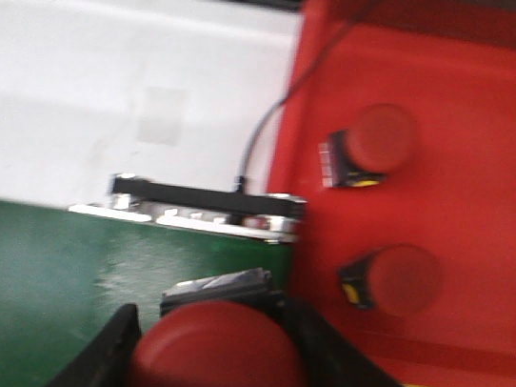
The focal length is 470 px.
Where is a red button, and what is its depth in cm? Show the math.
Position in the image: (381, 137)
Edge pixels: (361, 167), (404, 110)
Size in the image = √((404 - 361)² + (167 - 110)²) = 71 px
Physical size ≈ 3.9 cm
Distance from the camera = focal length × physical size / size in the image = 470 × 3.9 / 71 = 25.8 cm
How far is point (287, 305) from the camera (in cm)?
10.8
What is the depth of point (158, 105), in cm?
33.8
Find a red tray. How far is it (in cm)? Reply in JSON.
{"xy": [449, 204], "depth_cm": 32.9}
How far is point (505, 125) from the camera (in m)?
0.336
